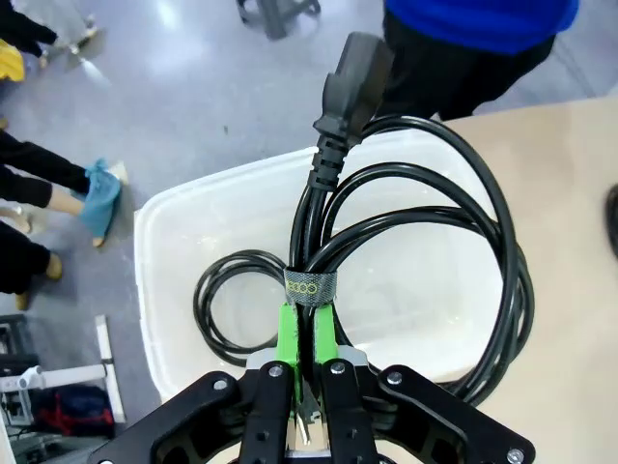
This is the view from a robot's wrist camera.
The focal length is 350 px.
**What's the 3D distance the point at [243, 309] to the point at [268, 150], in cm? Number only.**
113.6

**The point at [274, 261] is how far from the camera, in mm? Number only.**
386

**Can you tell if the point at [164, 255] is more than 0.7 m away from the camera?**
no

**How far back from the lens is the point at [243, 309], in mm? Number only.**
402

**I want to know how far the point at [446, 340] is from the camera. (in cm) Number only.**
35.7

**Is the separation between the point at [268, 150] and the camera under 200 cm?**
yes

